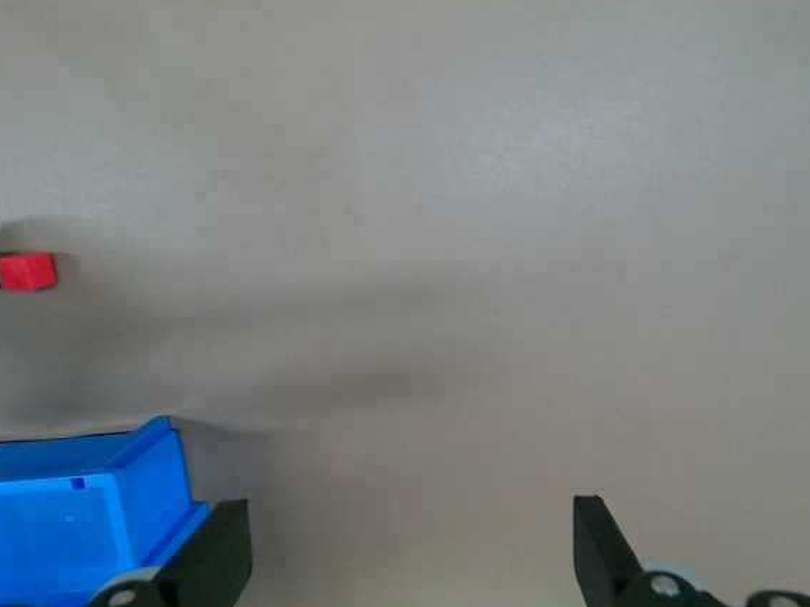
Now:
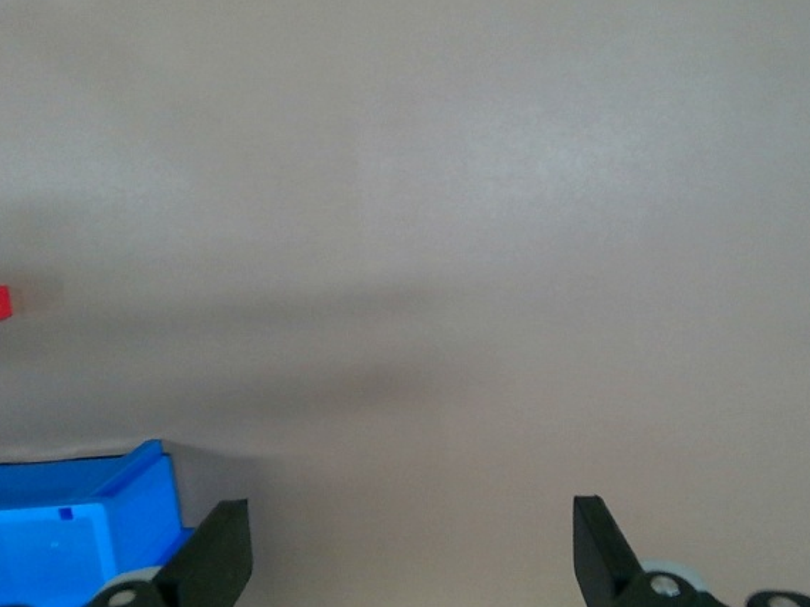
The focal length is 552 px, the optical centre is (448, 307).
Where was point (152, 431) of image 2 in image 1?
[160, 408]
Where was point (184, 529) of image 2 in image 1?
[192, 503]
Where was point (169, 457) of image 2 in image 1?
[177, 432]
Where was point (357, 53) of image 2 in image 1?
[353, 29]
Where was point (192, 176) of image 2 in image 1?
[193, 155]
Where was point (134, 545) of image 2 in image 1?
[144, 515]
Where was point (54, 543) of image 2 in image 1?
[68, 517]
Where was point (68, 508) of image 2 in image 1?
[80, 478]
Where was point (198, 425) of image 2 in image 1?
[204, 401]
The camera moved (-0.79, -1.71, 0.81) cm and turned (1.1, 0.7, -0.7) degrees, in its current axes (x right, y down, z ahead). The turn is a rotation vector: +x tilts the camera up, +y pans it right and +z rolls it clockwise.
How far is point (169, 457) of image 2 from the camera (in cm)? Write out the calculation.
Match in image 1: (177, 432)
Lens distortion: small
Without the rotation = (177, 432) rotated by (-1.1, -0.7, 0.7) degrees = (166, 441)
Shift in y = 441 − 457 = -16 px
Pixels from centre = 441 − 307 = 134 px
Depth = (focal length × move down − pixels from centre × move ahead) ÷ shift = (552 × (-1.71) − 134 × 0.81) ÷ (-16) = (-943.92 − 108.54) ÷ (-16) = -1052.46 ÷ (-16) = 65.8 cm
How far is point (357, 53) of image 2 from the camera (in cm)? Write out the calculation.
Match in image 1: (353, 29)
Lens distortion: small
Without the rotation = (353, 29) rotated by (-1.1, -0.7, 0.7) degrees = (350, 40)
Shift in y = 40 − 53 = -13 px
Pixels from centre = 40 − 307 = -267 px
Depth = (focal length × move down − pixels from centre × move ahead) ÷ shift = (552 × (-1.71) − (-267) × 0.81) ÷ (-13) = (-943.92 − (-216.27)) ÷ (-13) = -727.65 ÷ (-13) = 56.0 cm
